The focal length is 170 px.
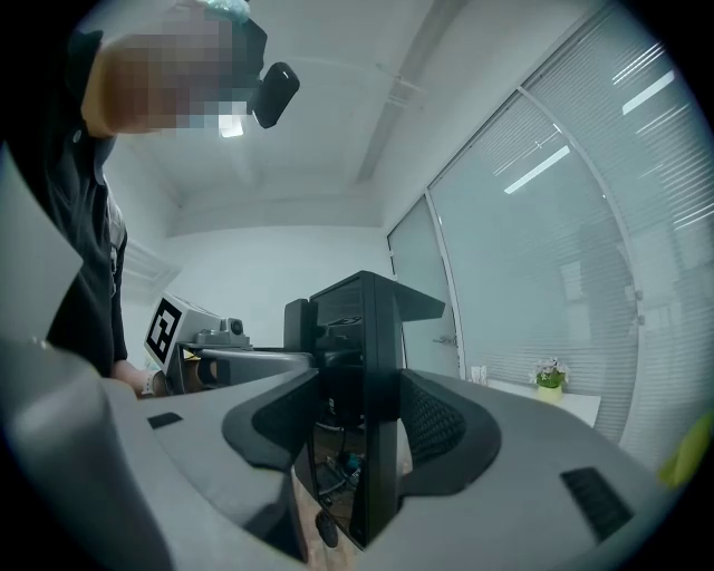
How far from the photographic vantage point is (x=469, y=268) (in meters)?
1.063

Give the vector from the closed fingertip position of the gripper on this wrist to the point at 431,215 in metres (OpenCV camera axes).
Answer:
(0.658, -0.673, 1.267)

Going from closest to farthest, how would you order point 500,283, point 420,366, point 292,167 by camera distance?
point 500,283 → point 420,366 → point 292,167

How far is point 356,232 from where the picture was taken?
2253 millimetres

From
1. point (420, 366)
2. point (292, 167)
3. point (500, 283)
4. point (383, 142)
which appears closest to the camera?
point (500, 283)

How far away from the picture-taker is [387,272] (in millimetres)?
2182

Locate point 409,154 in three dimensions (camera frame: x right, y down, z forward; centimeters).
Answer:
(55.5, -140.4, 149.9)

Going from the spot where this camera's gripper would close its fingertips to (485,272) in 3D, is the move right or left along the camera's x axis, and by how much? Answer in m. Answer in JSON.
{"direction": "right", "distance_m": 0.834}

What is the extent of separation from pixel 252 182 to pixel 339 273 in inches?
73.69

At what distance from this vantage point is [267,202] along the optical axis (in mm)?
2156

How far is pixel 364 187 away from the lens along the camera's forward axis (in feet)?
8.289

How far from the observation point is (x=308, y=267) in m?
2.017

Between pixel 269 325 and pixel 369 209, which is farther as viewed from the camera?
pixel 369 209

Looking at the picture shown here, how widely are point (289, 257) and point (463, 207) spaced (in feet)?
6.236

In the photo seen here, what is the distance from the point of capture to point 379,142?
190.3 centimetres

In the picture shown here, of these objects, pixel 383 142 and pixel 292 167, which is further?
pixel 292 167

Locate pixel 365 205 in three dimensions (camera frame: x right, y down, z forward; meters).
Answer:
(0.109, -1.211, 2.423)

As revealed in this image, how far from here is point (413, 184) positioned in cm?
154.2

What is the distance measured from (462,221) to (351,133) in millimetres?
1831

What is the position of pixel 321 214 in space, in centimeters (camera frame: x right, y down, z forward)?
(-51.2, -99.6, 224.6)

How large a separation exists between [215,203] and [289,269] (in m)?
1.754

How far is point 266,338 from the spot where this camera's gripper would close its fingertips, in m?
2.009

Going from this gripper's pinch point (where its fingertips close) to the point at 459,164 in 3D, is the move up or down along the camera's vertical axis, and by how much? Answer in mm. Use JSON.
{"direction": "up", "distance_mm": 960}

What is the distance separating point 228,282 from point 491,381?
2.740m

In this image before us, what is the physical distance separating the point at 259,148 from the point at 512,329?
3.154 m

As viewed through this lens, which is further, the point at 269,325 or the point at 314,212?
the point at 314,212

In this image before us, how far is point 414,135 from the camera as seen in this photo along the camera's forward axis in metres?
1.369
